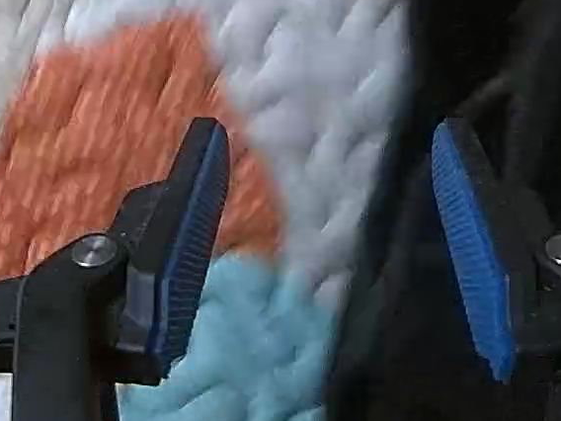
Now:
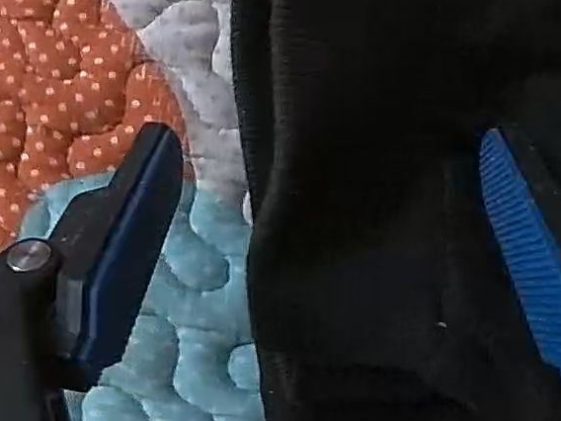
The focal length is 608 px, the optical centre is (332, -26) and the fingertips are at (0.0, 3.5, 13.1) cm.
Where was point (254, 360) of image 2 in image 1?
[316, 419]
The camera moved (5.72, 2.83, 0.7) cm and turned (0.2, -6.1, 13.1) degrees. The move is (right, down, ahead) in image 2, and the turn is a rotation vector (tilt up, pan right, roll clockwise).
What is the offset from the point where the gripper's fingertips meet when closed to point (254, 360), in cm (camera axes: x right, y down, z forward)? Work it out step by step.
Same point in image 1: (316, 419)
Lens distortion: too large to triangulate
Depth ≈ 12.8 cm
Right of the camera ≈ -1.9 cm
Down from the camera ≈ 9.6 cm
Offset = (right, down, depth) - fingertips = (-1.9, 9.6, 12.8) - (0.0, 3.5, 13.1) = (-1.9, 6.1, -0.3) cm
Would closing now pinch that exact spot? no
